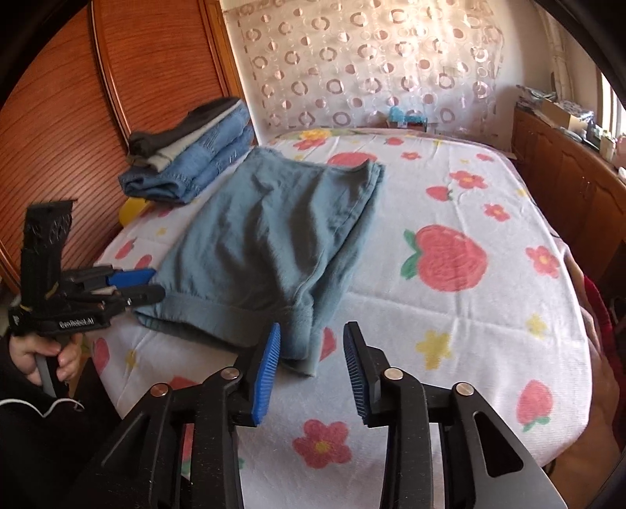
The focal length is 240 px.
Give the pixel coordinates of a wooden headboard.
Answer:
(78, 116)

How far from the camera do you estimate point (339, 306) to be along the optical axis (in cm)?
17.9

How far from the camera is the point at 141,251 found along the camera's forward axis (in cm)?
31.1

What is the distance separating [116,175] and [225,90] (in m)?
0.795

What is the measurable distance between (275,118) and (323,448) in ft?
8.276

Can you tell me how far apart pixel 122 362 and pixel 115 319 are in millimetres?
64

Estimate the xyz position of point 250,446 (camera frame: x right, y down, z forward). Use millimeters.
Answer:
(-36, 105, 121)

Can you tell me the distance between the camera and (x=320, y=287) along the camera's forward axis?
186mm

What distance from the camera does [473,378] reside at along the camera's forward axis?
4.68 inches

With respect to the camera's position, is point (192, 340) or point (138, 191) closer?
point (192, 340)

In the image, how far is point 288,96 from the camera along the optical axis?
1826 mm

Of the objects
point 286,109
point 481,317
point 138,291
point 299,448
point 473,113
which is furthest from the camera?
point 286,109

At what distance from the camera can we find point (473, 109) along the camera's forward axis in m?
1.323

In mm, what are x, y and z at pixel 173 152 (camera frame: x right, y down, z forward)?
(-222, -197, 329)

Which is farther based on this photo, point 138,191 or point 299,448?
point 138,191

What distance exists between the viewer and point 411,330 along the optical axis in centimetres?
15.3

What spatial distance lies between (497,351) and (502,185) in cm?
25.1

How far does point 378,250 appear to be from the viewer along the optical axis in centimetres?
20.8
